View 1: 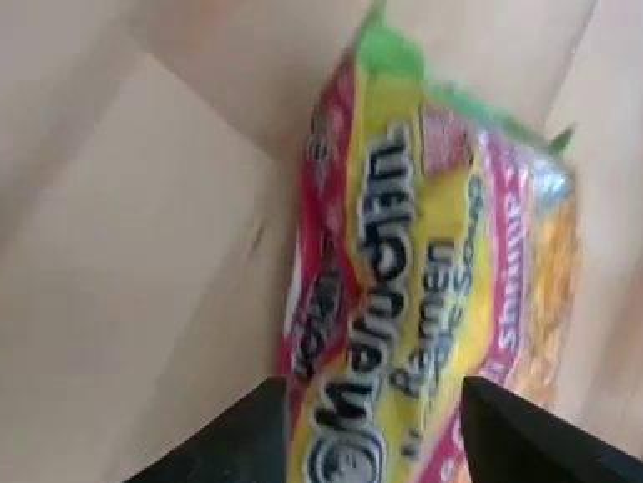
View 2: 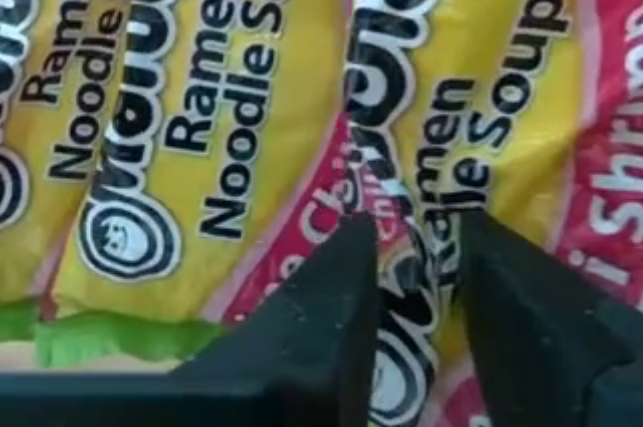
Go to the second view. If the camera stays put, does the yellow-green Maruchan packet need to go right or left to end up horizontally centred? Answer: right
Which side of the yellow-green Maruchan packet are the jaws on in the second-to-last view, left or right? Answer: left
